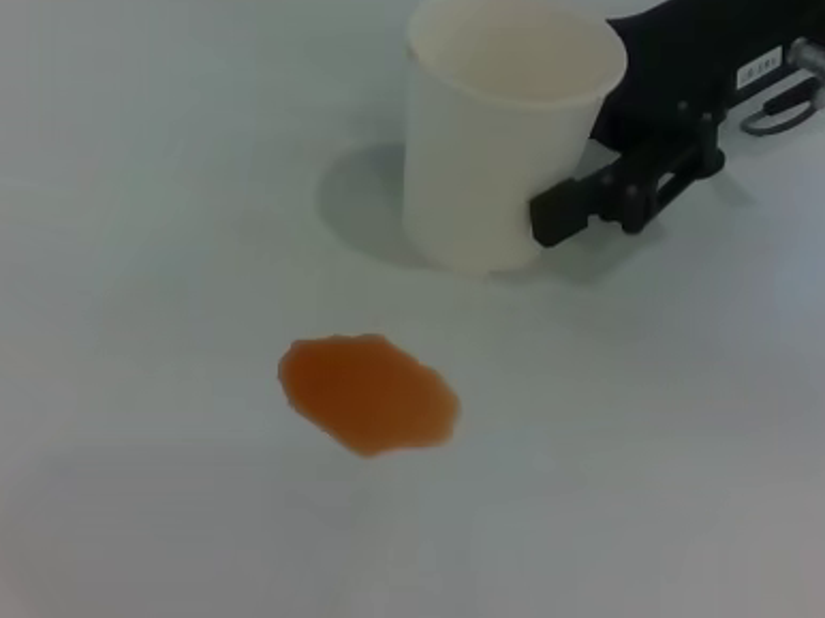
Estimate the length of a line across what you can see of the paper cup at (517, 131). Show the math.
Physical size ≈ 6.0 cm
Opposite edges: (406, 128), (588, 133)
Size in the image = √((588 − 406)² + (133 − 128)²) = 182 px
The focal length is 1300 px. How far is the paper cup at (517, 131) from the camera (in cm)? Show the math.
Depth = focal length × physical size / size in the image = 1300 × 6.0 / 182 = 42.9 cm
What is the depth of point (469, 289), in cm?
45.2
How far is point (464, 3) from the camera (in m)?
0.432
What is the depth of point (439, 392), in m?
0.413
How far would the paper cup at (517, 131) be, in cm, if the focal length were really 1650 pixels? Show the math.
Depth = focal length × physical size / size in the image = 1650 × 6.0 / 182 = 54.4 cm
